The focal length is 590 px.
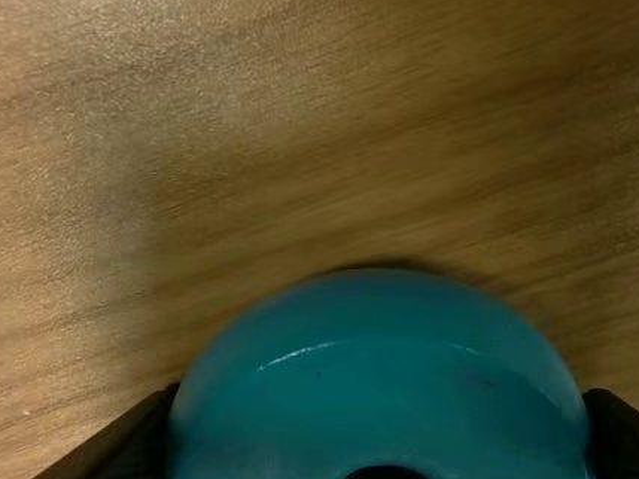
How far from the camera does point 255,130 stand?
8.0cm

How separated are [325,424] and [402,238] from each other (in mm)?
28

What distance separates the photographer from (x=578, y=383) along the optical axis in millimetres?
93

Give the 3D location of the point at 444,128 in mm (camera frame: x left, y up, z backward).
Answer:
(-17, 15, -79)

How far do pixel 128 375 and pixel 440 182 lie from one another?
57 millimetres

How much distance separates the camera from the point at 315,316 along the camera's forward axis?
7.6cm

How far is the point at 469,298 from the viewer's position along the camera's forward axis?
0.260ft

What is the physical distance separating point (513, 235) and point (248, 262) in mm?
39

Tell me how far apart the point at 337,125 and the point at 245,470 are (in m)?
0.05

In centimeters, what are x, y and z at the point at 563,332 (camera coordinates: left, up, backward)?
(-3.9, -1.5, -9.0)

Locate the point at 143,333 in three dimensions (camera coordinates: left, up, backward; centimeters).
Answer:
(2.7, -1.4, -9.3)

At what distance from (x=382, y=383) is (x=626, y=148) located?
4.7 centimetres

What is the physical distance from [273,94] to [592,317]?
0.194ft

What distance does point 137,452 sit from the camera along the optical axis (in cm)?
7.4

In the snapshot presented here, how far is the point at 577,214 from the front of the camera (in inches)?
3.23

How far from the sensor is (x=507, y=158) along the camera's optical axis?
8.0 cm

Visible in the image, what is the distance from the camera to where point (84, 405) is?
0.323ft

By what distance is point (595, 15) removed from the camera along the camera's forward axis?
7.2cm
